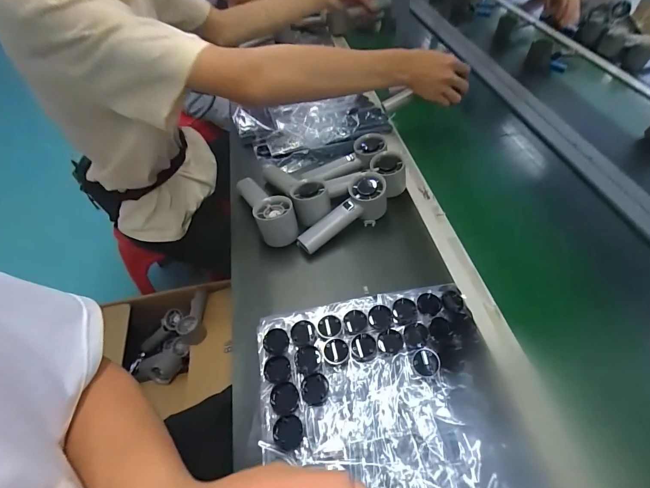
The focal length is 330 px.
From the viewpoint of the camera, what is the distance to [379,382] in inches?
13.97

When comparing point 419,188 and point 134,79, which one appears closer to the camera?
point 134,79

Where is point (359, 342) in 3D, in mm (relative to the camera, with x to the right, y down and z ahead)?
(41, 114, 377)

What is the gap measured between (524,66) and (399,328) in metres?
1.033

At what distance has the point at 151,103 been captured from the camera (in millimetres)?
491

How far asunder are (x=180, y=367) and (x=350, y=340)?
0.720 metres

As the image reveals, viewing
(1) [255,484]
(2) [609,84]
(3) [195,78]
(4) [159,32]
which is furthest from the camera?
(2) [609,84]

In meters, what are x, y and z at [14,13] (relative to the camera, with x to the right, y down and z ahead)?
(-0.388, -0.290, 0.446)

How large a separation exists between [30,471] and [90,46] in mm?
469

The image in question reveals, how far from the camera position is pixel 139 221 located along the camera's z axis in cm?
80.8

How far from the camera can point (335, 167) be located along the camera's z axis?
1.882ft

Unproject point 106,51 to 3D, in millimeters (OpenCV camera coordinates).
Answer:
(-278, -246, 446)

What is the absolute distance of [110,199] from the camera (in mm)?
831

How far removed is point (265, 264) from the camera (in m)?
0.519

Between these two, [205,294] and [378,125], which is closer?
[378,125]

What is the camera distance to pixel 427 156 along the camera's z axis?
730 millimetres

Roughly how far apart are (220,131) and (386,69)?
0.855m

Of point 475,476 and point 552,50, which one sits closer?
point 475,476

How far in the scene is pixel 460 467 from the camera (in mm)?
301

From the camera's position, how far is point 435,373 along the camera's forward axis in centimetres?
35.2

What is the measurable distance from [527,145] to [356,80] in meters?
0.404

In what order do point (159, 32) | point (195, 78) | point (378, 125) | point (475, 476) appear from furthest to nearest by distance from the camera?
point (378, 125) > point (195, 78) > point (159, 32) > point (475, 476)

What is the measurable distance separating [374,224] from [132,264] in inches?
32.43
